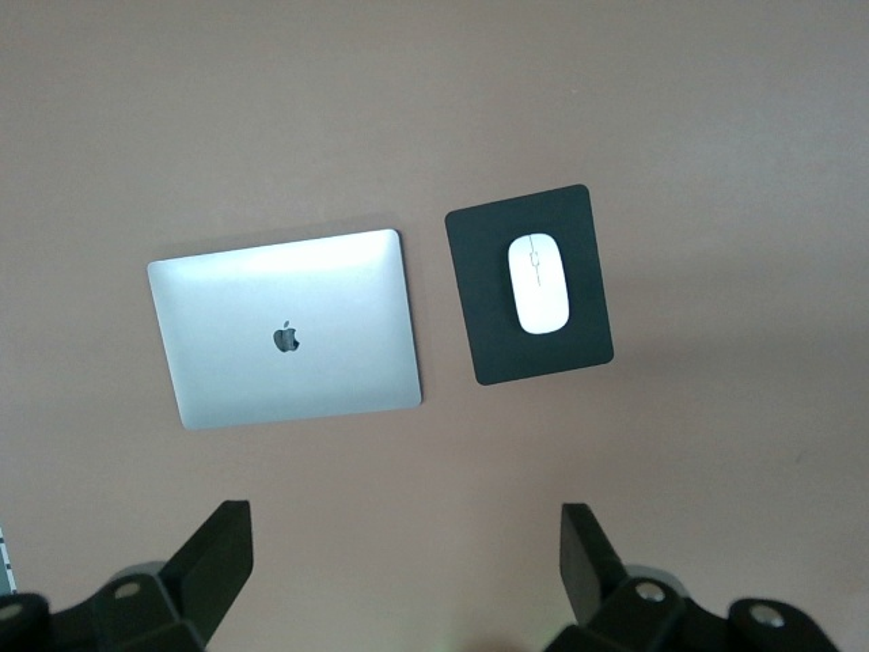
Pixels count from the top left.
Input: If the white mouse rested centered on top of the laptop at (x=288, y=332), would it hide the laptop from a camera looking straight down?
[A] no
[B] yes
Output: [A]
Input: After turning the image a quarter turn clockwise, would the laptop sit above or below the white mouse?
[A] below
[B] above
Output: [B]
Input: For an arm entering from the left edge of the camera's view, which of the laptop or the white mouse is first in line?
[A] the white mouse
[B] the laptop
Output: [B]
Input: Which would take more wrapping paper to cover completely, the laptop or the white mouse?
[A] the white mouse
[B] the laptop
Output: [B]
